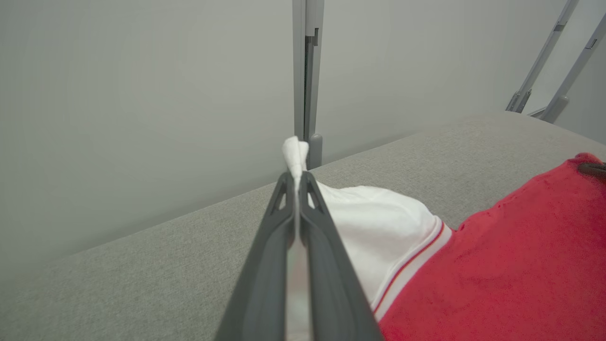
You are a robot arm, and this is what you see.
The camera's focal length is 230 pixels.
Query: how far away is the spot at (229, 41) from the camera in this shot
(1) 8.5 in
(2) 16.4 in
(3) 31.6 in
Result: 2
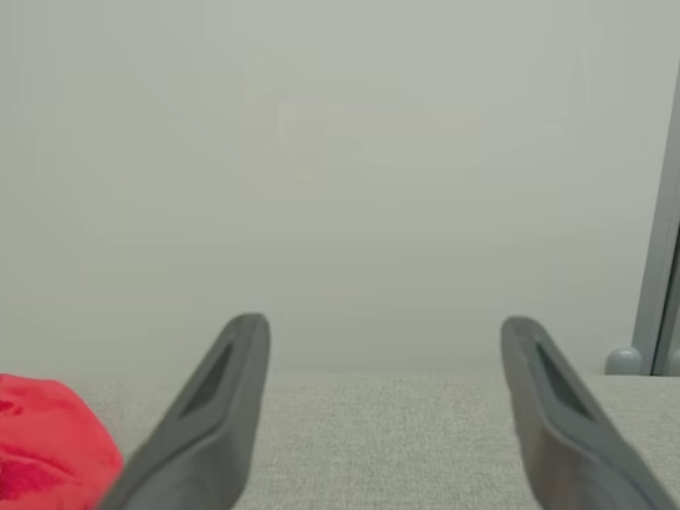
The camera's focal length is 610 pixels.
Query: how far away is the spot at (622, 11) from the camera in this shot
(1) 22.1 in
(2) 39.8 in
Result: 1
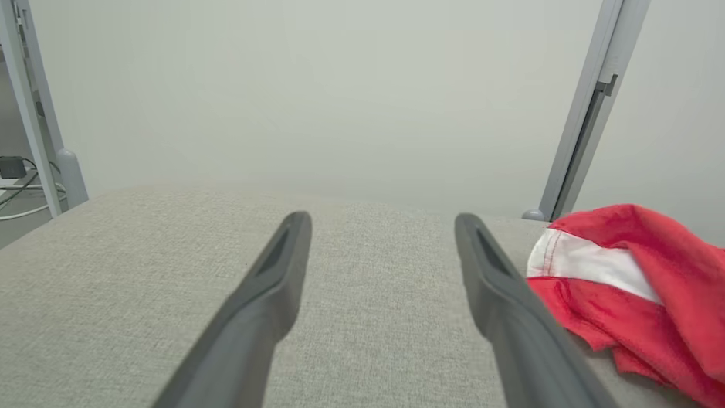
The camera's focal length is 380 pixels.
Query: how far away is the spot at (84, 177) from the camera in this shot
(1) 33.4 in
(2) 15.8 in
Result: 1
